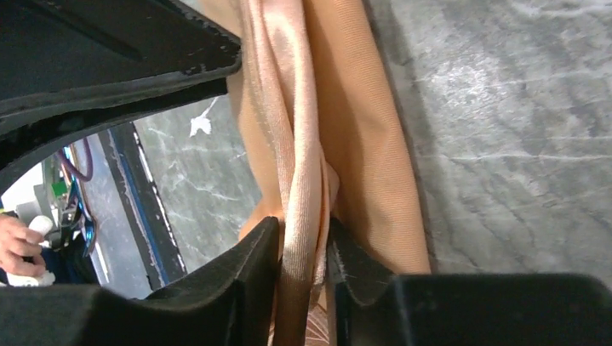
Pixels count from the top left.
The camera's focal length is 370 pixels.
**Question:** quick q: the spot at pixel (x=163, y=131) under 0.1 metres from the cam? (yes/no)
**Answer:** No

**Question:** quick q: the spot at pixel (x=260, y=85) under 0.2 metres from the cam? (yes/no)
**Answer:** Yes

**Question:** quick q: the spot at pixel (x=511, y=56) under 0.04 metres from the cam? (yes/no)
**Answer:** No

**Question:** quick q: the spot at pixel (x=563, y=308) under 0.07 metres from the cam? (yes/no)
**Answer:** Yes

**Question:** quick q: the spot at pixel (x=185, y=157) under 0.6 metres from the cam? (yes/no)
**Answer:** Yes

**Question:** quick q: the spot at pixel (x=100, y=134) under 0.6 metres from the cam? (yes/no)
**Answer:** Yes

